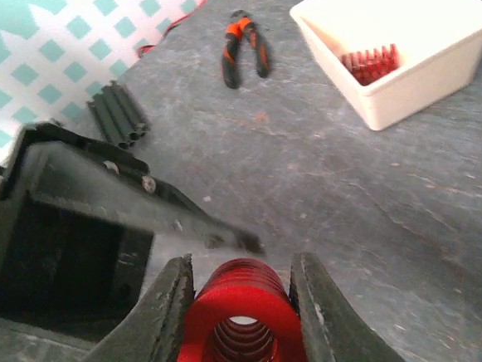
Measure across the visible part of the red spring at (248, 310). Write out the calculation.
Real size ~ 2.6 cm
Edges: (188, 310), (293, 310)
Size in pixels = 293 - 188 = 105 px
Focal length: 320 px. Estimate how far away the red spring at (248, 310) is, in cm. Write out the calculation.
Depth = focal length * real size / size in pixels = 320 * 2.6 / 105 = 7.9 cm
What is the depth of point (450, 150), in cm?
26.1
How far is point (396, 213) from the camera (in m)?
0.256
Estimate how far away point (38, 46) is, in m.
0.526
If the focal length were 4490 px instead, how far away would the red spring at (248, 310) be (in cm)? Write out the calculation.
Depth = focal length * real size / size in pixels = 4490 * 2.6 / 105 = 111.2 cm
